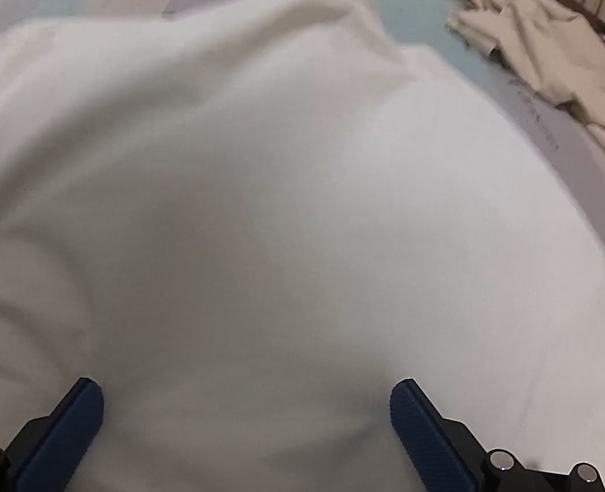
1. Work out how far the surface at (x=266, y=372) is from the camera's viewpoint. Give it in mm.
125 millimetres
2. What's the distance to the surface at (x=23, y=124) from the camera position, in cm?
16.0 centimetres
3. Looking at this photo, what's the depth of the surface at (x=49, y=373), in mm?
109 millimetres
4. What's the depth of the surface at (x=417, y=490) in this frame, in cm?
10.6 centimetres
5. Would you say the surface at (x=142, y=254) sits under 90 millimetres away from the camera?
No
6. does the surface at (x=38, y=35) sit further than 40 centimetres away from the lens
No
